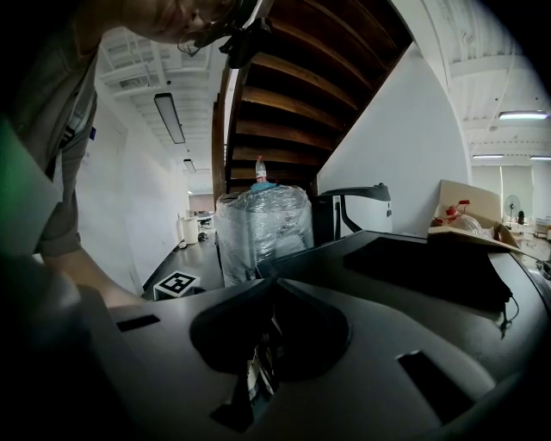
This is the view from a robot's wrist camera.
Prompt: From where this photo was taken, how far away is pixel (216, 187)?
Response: The depth is 136.4 centimetres.

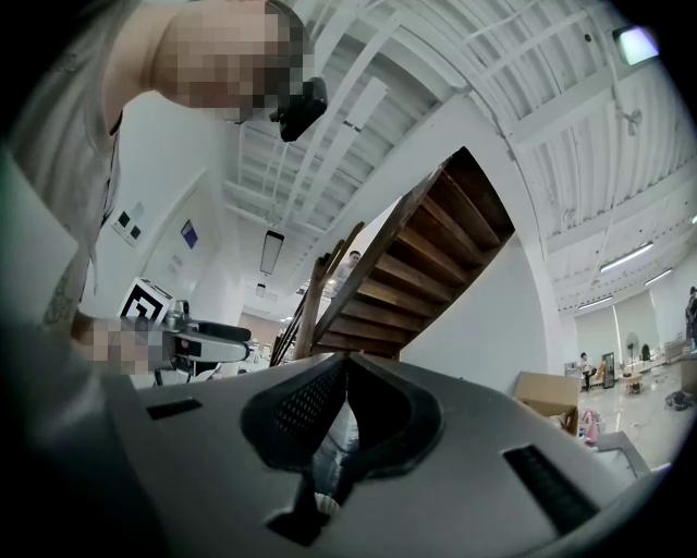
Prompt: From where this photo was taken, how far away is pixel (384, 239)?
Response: The depth is 113.5 centimetres.

